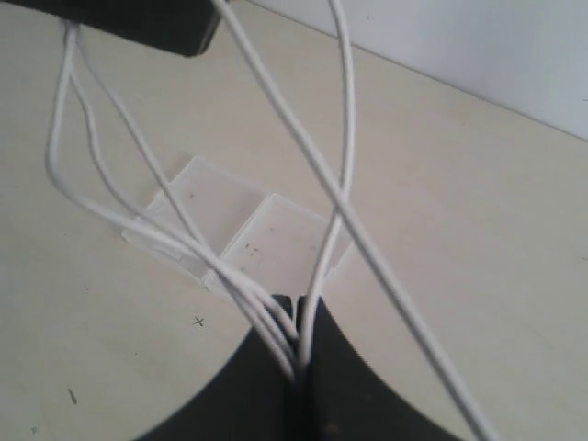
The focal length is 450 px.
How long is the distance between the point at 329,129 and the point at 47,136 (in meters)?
0.31

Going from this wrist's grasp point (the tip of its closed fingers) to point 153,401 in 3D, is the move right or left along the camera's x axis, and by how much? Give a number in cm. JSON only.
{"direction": "left", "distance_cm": 10.4}

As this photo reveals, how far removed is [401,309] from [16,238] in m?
0.36

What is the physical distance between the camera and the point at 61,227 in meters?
0.44

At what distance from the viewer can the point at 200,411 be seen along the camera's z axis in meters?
0.07

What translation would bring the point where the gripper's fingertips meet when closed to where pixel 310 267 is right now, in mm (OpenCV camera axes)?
(16, 26, 282)

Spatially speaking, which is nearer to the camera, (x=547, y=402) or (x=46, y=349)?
(x=547, y=402)

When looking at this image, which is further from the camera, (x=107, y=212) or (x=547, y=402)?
(x=107, y=212)

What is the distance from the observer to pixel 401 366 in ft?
1.16

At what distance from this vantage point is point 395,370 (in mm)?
351

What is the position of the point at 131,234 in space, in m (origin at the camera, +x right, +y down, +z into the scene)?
(-0.151, 0.031, 0.427)

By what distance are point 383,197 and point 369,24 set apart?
230 mm

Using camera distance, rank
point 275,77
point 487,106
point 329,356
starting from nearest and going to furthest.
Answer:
point 329,356
point 487,106
point 275,77

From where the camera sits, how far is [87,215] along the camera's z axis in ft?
1.46

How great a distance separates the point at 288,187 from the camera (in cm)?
45.4

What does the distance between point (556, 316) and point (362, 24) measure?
0.38 meters

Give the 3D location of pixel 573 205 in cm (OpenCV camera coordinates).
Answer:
(26.5, 0.3, 43.1)

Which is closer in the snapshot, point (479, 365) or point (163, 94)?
point (479, 365)

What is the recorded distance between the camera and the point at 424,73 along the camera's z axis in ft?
1.78

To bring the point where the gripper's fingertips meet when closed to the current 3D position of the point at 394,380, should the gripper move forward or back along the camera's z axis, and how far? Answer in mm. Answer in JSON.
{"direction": "forward", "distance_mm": 227}

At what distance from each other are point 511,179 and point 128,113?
0.41 m

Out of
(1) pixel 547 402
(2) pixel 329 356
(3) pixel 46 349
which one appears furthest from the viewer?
(3) pixel 46 349

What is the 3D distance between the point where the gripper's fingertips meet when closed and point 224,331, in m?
0.27

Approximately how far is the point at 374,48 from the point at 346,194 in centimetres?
22.7

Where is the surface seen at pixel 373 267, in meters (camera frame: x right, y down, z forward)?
(0.071, 0.058, 0.397)

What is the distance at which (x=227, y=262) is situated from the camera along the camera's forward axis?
1.340 feet

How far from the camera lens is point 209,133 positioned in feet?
1.64
